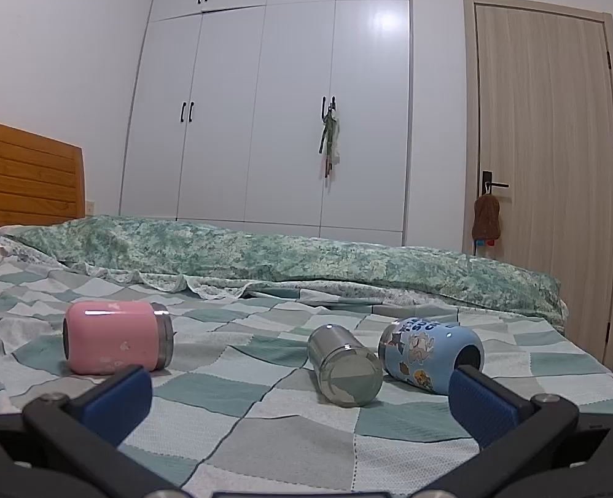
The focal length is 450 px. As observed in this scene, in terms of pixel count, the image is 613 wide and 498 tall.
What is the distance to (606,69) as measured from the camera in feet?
6.746

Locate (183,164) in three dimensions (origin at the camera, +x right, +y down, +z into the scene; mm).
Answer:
(-731, -509, 2644)

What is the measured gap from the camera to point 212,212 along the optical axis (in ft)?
8.471

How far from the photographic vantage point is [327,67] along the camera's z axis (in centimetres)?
244.9

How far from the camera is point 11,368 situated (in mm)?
400

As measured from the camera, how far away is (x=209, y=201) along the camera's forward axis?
259.1 centimetres

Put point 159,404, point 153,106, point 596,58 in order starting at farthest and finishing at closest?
point 153,106, point 596,58, point 159,404

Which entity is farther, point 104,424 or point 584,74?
point 584,74

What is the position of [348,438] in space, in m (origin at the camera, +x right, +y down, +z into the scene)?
(0.032, 0.143, 0.327)

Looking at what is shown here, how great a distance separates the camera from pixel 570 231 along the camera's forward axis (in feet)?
6.916

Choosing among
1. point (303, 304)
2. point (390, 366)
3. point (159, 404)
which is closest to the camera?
point (159, 404)

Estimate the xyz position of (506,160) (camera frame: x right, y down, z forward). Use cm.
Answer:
(104.1, -46.5, 219.8)

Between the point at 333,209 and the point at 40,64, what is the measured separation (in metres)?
1.756

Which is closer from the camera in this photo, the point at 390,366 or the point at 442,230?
the point at 390,366

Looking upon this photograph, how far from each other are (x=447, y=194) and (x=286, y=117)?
3.205ft

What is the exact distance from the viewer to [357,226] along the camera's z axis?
2375mm

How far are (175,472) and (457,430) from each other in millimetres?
232

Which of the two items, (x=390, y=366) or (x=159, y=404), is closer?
(x=159, y=404)

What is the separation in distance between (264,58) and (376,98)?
2.358 ft

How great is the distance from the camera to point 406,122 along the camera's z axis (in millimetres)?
2332

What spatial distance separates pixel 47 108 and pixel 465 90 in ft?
7.292

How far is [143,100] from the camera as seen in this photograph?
274.9cm

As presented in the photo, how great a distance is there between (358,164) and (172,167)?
112.1cm
